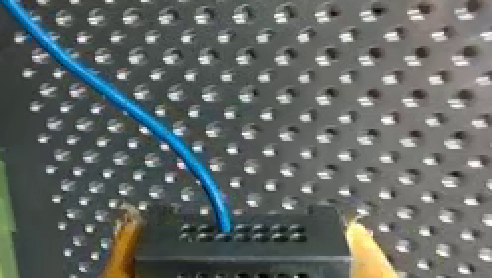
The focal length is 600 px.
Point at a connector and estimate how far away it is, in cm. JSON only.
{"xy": [243, 241], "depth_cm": 11.9}
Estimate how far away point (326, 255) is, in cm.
11.1
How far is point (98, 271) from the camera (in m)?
0.390
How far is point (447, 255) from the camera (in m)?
0.308
